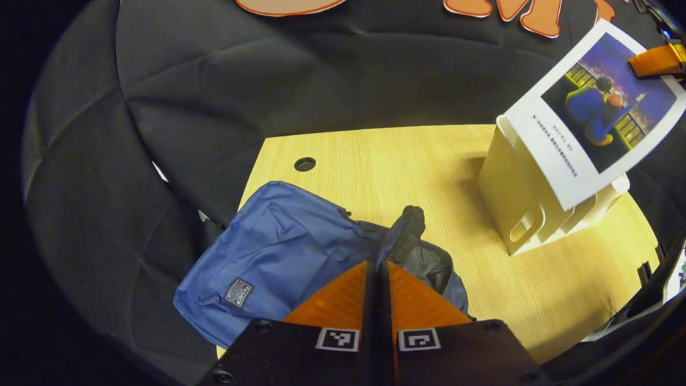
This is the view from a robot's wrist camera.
Does this frame include the schoolbag? True or false?
Answer:
True.
From the camera's viewpoint, is the spot at (423, 125) closer in than the table seen at (378, 164)? True or false?
Answer:
False.
